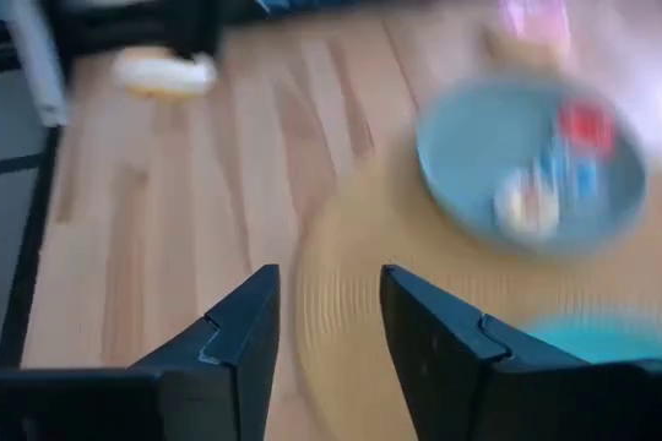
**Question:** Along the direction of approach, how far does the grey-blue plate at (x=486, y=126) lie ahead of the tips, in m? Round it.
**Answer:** About 0.29 m, forward only.

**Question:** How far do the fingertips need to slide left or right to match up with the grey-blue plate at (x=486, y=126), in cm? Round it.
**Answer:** For the grey-blue plate at (x=486, y=126): 17 cm to the right.

